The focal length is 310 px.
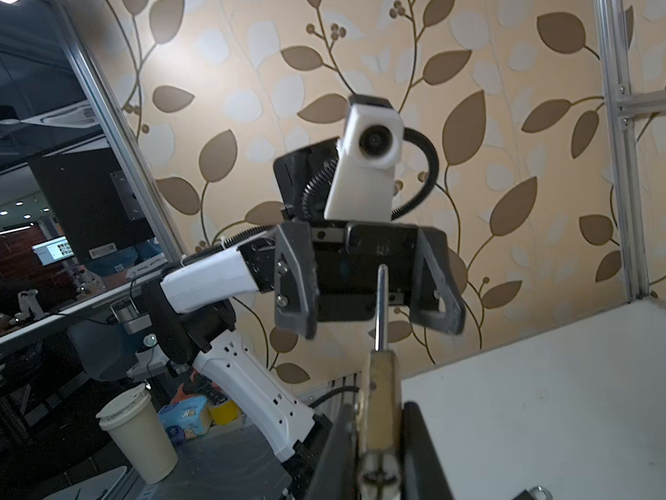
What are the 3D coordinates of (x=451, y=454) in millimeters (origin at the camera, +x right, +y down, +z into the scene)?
(208, 332, 529)

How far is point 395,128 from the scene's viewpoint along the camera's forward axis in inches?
7.56

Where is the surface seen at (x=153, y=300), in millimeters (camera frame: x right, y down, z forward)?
(-234, 62, 465)

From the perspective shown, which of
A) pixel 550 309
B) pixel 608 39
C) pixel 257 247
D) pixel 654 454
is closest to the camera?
pixel 257 247

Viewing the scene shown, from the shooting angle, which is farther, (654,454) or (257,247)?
(654,454)

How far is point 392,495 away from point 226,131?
2.443ft

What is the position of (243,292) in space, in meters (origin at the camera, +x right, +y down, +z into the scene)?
(-0.100, 0.045, 0.388)

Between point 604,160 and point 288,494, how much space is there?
0.890m

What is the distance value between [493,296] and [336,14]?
0.693 m

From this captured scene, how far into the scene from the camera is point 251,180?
2.411 feet

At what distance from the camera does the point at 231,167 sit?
28.84 inches

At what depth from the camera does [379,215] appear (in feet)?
0.759

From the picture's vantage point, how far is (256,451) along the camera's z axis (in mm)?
734

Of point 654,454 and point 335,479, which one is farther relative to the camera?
point 654,454

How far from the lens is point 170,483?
2.498 ft

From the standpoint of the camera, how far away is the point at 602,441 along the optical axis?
43.4 centimetres

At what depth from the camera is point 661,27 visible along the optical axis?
474 mm

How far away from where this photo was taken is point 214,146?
725 millimetres

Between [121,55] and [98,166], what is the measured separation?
0.256 metres

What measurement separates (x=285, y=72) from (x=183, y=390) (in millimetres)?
846

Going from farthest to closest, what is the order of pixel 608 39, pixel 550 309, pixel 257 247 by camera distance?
pixel 550 309, pixel 608 39, pixel 257 247

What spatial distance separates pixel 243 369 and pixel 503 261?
0.609 metres

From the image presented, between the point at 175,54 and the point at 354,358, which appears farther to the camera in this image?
the point at 354,358
